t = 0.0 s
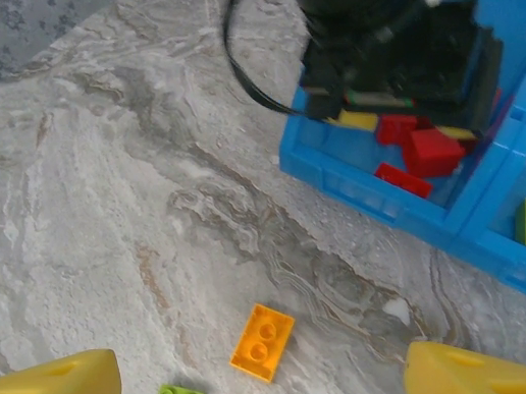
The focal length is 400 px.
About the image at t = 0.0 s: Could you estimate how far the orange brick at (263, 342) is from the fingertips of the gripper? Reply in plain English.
Close to 7.9 in.
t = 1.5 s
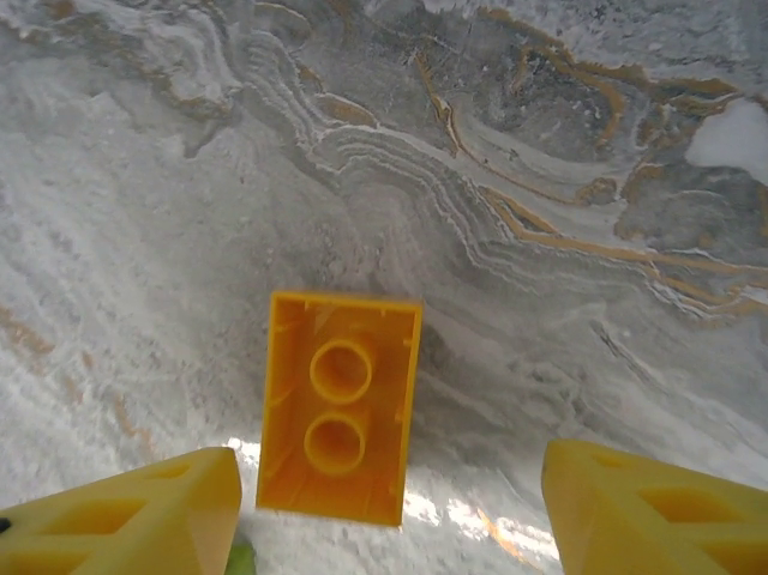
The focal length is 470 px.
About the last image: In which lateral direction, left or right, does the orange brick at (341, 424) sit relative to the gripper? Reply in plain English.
Hmm, left.
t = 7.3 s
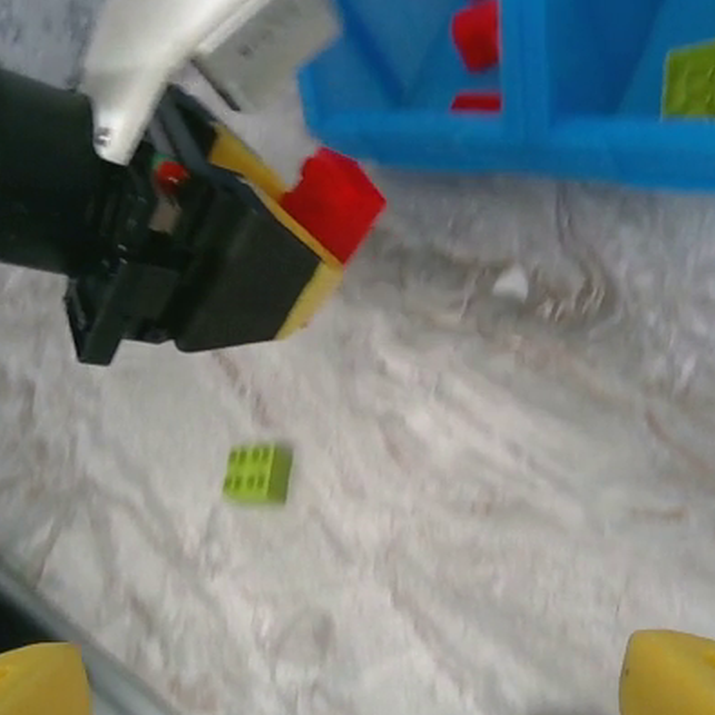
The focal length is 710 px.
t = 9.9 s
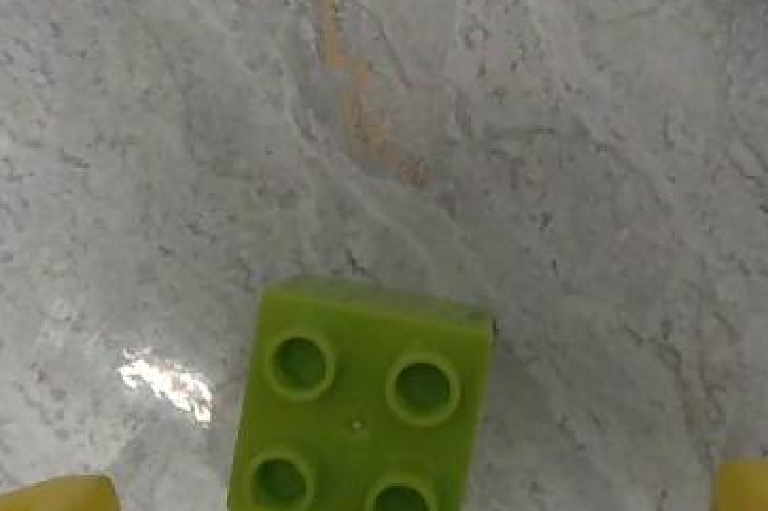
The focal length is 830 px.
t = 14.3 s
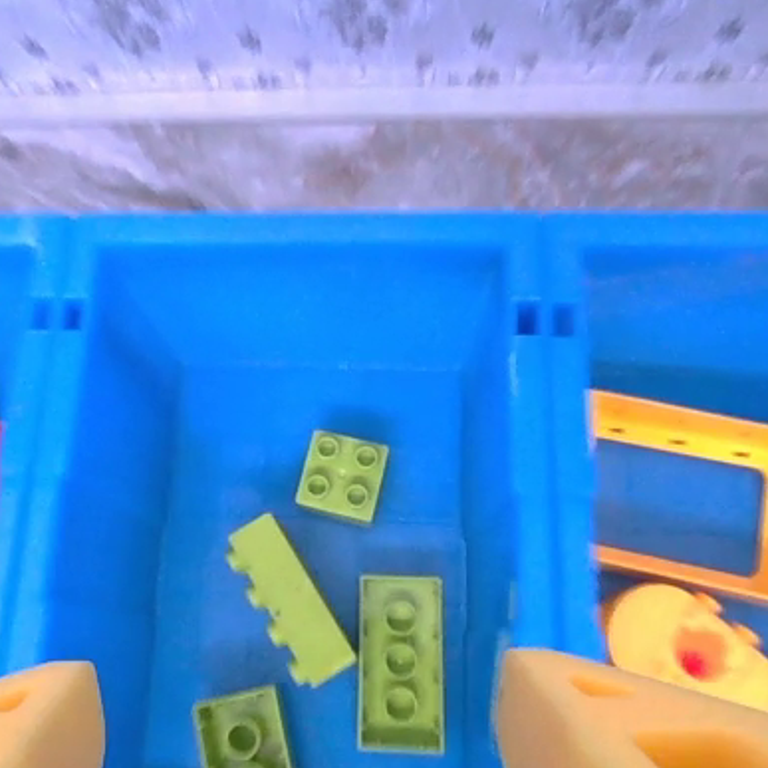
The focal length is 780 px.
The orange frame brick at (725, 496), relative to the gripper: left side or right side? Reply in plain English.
Confirmed: right.
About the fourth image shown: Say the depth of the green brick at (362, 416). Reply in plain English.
I'd estimate 4.3 in.
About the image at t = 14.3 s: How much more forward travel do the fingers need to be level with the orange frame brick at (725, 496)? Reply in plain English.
Something like 7.6 in.
